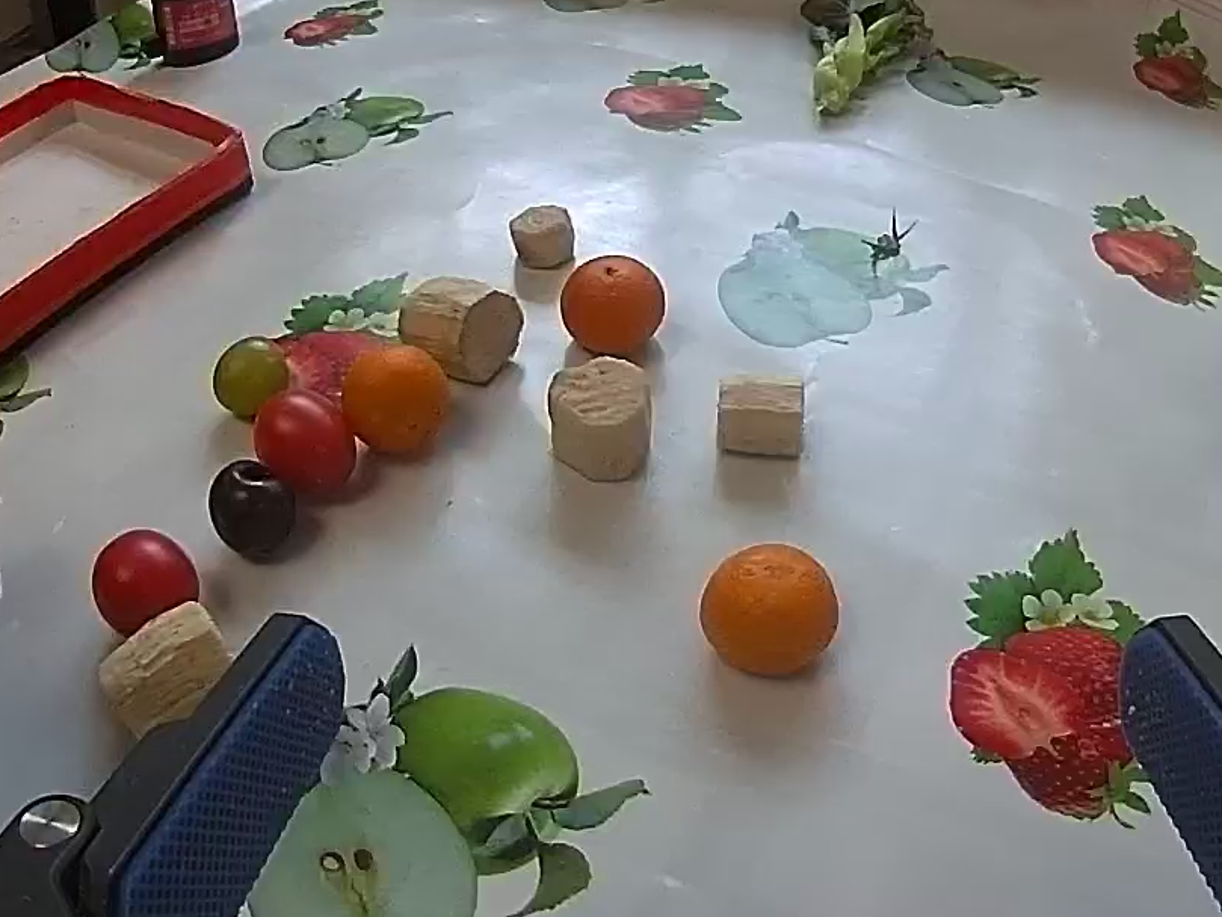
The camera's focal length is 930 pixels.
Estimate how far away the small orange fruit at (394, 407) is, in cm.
28.4
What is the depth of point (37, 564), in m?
0.231
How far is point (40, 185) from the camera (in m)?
0.395
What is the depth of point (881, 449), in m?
0.304
